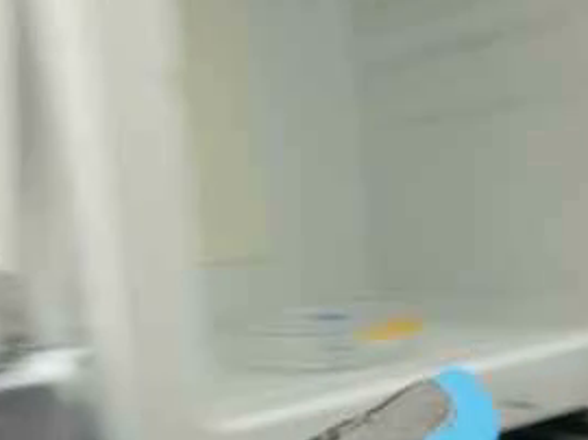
Input: What is the range offset of the surface at 295,334 behind the surface at 467,345? Use millimetres. A rough figure will do. Return JSON.
Output: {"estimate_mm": 101}
Input: The surface at 305,66 is further than the surface at 255,428 by how much? Use millimetres. A rough figure will do. Return JSON.
Output: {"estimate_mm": 328}
Input: ok so the surface at 290,432 and the surface at 369,323, which one is further away from the camera in this shot
Return JSON.
Output: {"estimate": "surface at 369,323"}
Input: What's the depth of the surface at 576,140 in this frame? Use millimetres. A rough figure will do. Return JSON.
Output: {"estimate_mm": 545}
Input: What is the true 3D distance from the surface at 576,140 to the surface at 369,323? Use millimetres. A rough figure will do. Return JSON.
Output: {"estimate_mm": 176}
